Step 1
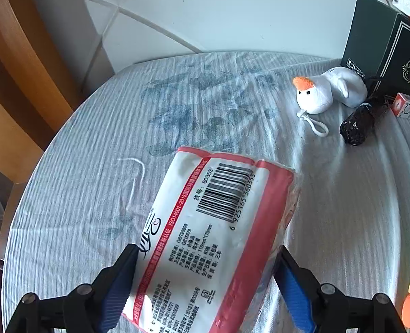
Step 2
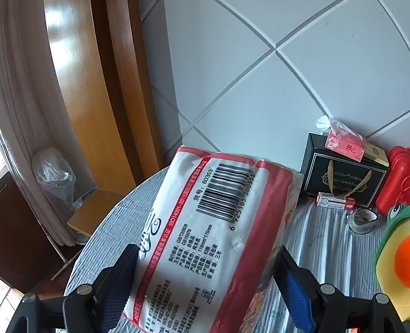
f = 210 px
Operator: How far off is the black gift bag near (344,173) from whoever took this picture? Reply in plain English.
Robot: Around 0.54 meters.
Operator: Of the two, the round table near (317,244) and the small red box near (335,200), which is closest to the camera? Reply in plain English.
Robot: Pretty sure it's the round table.
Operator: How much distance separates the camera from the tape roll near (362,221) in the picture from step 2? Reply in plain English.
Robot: Roughly 0.49 meters.
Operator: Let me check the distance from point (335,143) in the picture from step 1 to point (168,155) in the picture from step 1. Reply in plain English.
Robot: My estimate is 0.21 meters.
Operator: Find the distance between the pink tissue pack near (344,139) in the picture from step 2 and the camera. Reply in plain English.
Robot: Roughly 0.49 meters from the viewpoint.
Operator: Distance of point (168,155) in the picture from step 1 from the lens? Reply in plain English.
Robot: 0.24 meters, roughly.
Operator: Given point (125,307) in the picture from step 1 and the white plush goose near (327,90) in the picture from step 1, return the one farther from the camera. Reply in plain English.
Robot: The more distant is the white plush goose near (327,90) in the picture from step 1.
